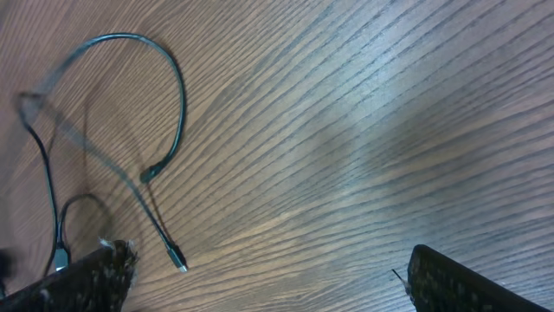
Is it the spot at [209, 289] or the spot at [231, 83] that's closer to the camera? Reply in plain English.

The spot at [231, 83], I think.

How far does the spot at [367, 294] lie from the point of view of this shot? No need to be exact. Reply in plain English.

Maybe 0.23 m.

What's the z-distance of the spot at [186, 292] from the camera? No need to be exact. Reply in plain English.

Depth: 0.31 m.

